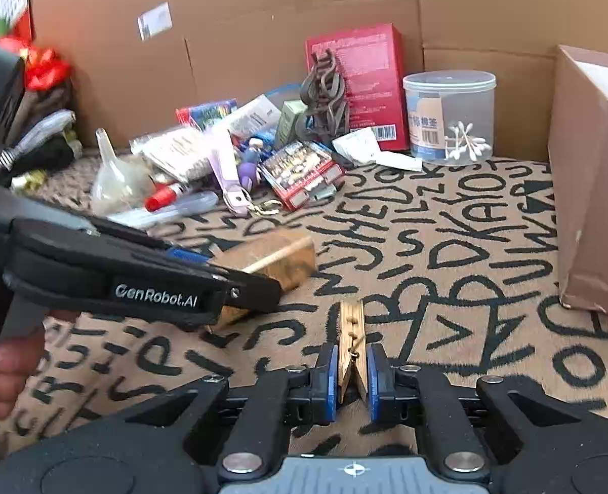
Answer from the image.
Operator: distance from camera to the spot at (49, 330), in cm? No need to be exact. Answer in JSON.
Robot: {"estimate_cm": 24}
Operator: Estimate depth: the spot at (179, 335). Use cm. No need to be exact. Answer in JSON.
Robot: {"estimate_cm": 21}
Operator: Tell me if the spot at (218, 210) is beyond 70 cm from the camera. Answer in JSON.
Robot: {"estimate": false}
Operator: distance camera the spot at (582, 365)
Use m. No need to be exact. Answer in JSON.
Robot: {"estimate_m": 0.14}
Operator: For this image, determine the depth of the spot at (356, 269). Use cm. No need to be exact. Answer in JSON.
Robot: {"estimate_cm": 23}
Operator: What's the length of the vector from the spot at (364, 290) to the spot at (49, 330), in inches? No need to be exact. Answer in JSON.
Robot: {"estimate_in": 10}
